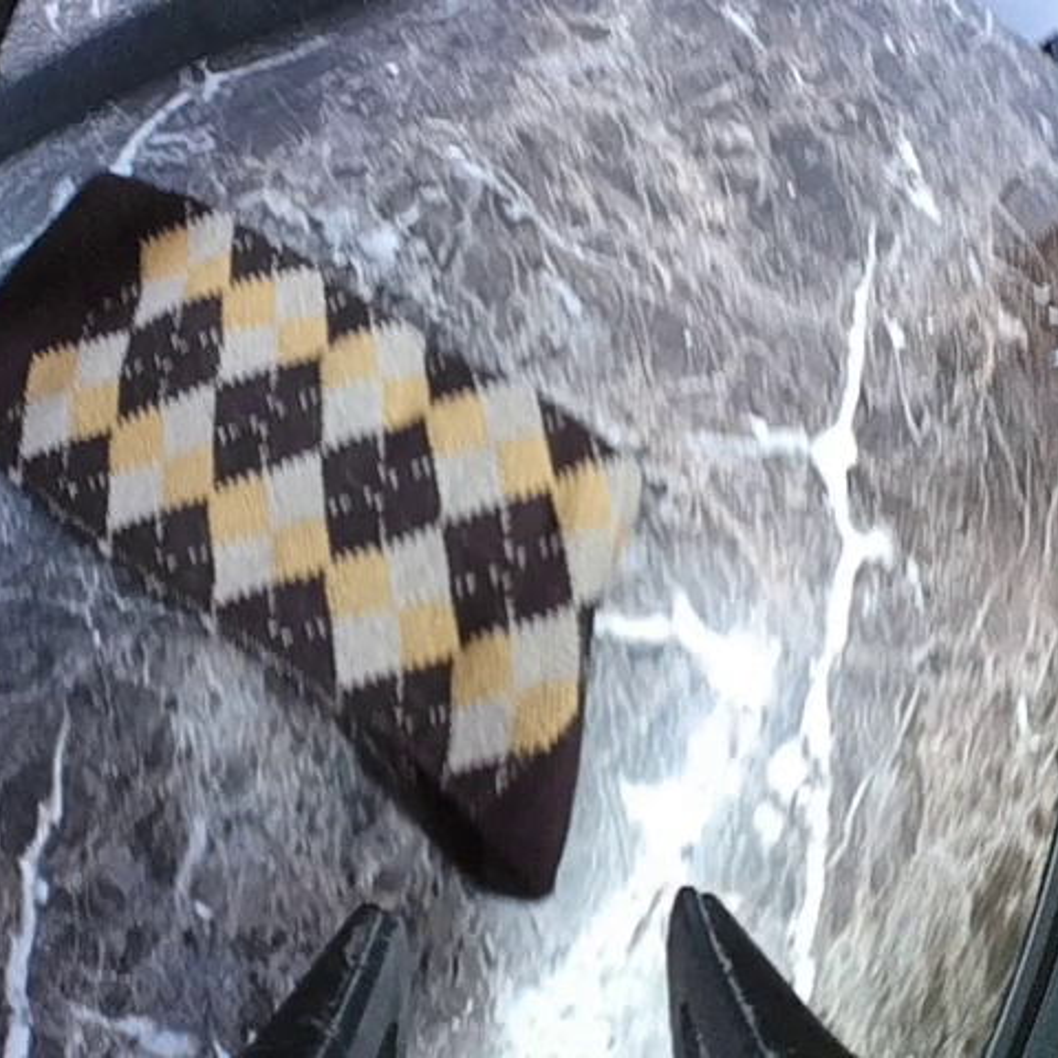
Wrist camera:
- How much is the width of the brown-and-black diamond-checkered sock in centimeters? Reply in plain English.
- The real-world width of the brown-and-black diamond-checkered sock is close to 7.4 cm.
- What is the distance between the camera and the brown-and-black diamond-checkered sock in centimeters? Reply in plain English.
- The scene depth at the brown-and-black diamond-checkered sock is 14.9 cm.
